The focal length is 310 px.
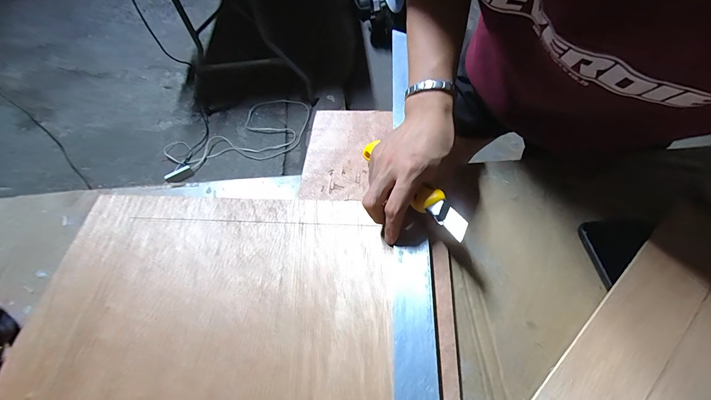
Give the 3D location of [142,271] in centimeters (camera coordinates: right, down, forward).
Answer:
(-23.0, 7.7, 33.4)

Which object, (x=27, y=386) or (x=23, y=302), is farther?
(x=23, y=302)

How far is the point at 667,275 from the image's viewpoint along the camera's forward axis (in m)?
0.308

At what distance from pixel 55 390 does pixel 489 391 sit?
391mm

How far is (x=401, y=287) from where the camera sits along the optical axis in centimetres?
31.1

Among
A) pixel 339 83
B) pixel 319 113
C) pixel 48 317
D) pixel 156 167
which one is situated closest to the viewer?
pixel 48 317

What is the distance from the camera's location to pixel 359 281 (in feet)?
1.041

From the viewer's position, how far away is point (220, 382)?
0.913ft

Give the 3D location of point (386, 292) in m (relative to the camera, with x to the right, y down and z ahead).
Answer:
(0.031, 0.093, 0.311)

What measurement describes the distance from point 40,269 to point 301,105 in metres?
1.355

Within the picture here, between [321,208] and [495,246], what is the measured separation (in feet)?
0.667

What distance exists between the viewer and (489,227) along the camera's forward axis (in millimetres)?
359

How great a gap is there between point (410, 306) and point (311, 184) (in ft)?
0.619

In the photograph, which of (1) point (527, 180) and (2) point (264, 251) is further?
(1) point (527, 180)

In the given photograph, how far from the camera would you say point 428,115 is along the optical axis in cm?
33.0

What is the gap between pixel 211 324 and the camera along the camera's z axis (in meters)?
0.301

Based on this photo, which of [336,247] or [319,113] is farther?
[319,113]

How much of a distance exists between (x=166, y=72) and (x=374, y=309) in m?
2.012

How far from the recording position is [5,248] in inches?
14.48

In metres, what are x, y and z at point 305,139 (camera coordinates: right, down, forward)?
(-0.243, -0.294, 1.503)

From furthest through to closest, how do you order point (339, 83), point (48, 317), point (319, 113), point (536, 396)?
point (339, 83), point (319, 113), point (48, 317), point (536, 396)

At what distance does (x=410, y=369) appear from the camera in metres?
0.271

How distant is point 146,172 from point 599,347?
5.340 feet
